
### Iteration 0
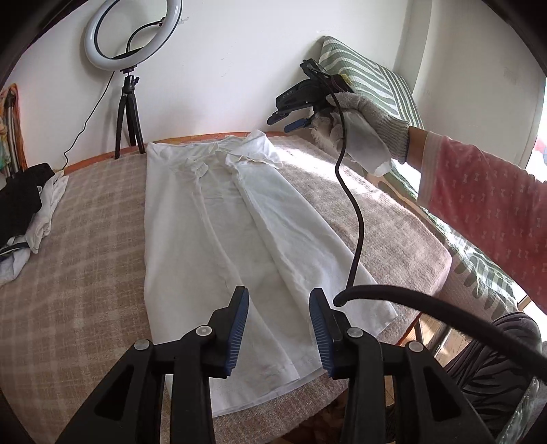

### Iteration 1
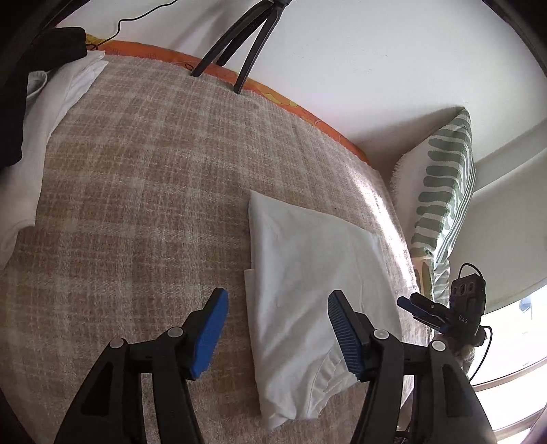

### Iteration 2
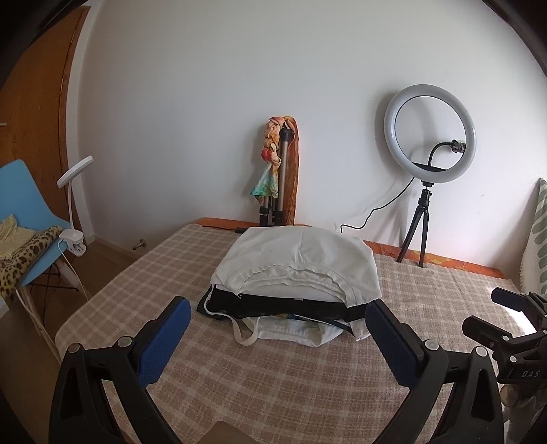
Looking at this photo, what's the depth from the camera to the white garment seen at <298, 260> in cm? Somewhere near 35.2 centimeters.
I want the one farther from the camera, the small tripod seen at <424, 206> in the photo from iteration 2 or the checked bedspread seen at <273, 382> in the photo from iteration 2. The farther one is the small tripod.
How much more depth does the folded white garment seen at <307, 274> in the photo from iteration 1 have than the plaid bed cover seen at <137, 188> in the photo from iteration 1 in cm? About 7.2 centimeters further away.
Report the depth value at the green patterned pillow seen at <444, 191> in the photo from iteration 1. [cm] The camera is 44.9 centimeters from the green patterned pillow seen at <444, 191> in the photo from iteration 1.
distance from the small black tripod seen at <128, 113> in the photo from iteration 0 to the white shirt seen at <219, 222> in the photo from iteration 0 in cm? 41.6 centimeters
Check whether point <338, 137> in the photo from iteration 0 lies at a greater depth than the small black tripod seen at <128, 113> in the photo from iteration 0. Nope
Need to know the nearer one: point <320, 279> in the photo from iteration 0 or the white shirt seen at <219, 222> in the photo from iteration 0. It looks like point <320, 279> in the photo from iteration 0 is nearer.
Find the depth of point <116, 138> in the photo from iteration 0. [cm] It's roughly 34.5 centimeters from the lens.
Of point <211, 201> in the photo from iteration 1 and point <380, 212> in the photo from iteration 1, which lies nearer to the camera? Going with point <211, 201> in the photo from iteration 1.
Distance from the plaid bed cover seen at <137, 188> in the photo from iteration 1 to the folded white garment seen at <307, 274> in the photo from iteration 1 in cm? 16.8 centimeters or so.
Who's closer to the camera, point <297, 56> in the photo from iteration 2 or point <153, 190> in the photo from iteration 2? Should be point <297, 56> in the photo from iteration 2.
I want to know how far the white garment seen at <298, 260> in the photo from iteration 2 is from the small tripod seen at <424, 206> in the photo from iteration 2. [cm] Straight line: 37.6 centimeters.
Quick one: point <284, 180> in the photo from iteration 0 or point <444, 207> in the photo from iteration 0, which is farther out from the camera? Point <284, 180> in the photo from iteration 0 is further away.
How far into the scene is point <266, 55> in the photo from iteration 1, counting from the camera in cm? Point <266, 55> in the photo from iteration 1 sits about 28.2 centimeters away.
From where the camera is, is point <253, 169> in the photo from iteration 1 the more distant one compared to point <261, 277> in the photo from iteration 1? Yep
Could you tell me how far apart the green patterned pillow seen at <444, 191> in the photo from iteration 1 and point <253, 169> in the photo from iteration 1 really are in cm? approx 56.1 centimeters
